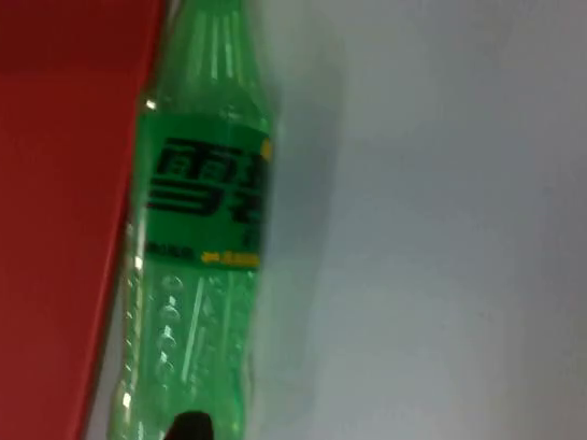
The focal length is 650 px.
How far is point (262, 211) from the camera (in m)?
0.303
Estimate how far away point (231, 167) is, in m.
0.280
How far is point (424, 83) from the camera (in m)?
0.309
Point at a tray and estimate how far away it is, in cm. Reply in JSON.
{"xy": [17, 90], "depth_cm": 36.0}
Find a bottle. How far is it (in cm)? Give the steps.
Location: (203, 145)
Endpoints: (127, 233), (259, 245)
Size in the image = √((259 − 127)² + (245 − 233)²) = 133 px
Actual size ≈ 5.9 cm
Depth = focal length × actual size / size in the image = 650 × 5.9 / 133 = 28.8 cm
